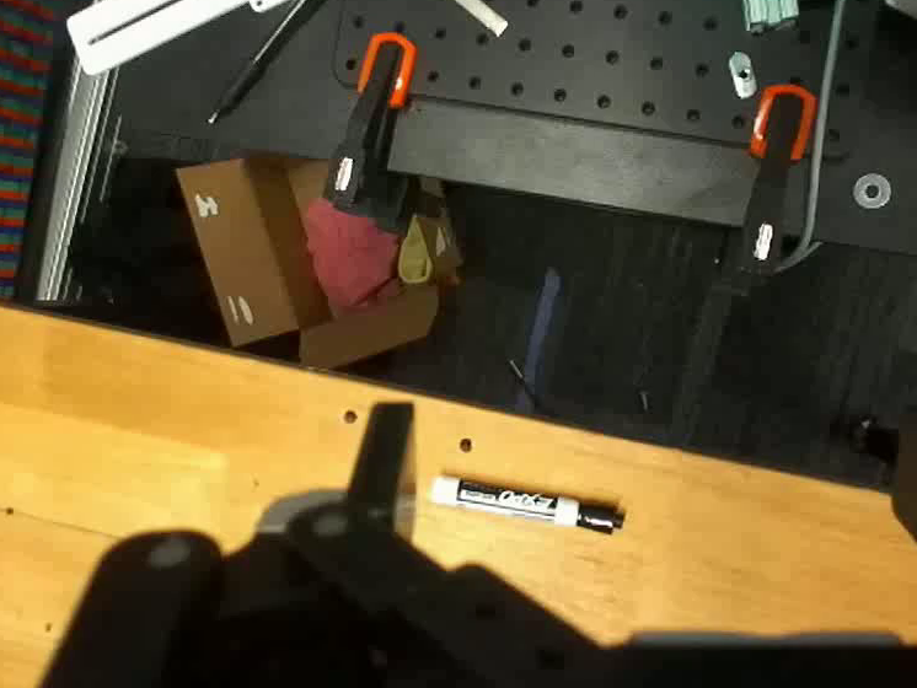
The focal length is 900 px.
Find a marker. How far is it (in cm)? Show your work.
Position in the image: (461, 494)
Edges: (431, 488), (623, 521)
Span in the image = sqrt((623 - 431)^2 + (521 - 488)^2) = 195 px
Physical span ≈ 12.3 cm
Distance = focal length * physical span / span in the image = 900 * 12.3 / 195 = 56.8 cm
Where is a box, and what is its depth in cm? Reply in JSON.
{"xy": [247, 193], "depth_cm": 145.7}
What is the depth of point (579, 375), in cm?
159.0
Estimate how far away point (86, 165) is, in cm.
162.7
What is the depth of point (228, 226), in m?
1.469
